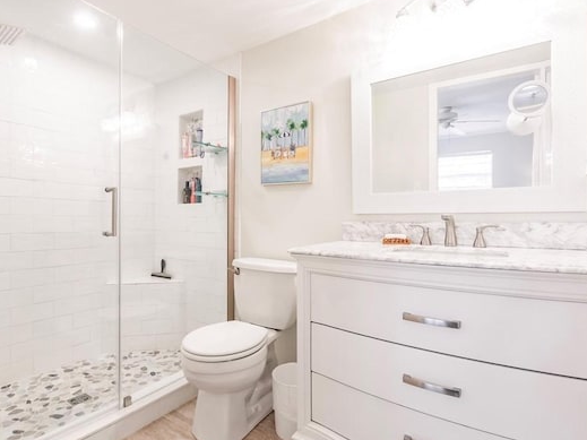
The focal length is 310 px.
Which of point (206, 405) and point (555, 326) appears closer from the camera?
point (555, 326)

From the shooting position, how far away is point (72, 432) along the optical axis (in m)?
1.37

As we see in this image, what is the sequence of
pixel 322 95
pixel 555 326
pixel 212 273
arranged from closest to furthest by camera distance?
pixel 555 326 → pixel 322 95 → pixel 212 273

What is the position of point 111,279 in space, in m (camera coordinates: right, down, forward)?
(-1.24, 0.41, 2.09)

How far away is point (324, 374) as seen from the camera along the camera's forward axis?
4.14 ft

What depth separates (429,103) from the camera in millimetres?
1536

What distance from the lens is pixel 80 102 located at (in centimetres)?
207

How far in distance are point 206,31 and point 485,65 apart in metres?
1.60

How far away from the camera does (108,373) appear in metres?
1.90

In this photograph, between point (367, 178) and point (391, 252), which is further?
point (367, 178)

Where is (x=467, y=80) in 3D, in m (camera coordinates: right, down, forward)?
(0.79, -0.64, 1.44)

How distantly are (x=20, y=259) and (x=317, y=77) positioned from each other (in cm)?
208

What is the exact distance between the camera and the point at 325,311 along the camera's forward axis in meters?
1.26

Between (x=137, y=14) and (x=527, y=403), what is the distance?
247 cm

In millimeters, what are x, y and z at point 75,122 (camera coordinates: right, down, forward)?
(-1469, -654, 2059)

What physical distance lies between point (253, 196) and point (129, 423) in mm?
1435

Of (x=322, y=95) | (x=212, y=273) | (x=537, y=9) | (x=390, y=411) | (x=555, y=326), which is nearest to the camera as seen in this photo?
(x=555, y=326)

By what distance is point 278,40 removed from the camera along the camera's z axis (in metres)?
2.03

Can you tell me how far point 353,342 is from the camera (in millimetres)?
1179

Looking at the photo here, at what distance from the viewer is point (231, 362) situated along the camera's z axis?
53.6 inches

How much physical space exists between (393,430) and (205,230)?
5.57 feet

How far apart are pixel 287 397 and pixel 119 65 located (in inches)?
85.8

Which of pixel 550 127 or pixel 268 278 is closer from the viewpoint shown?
pixel 550 127
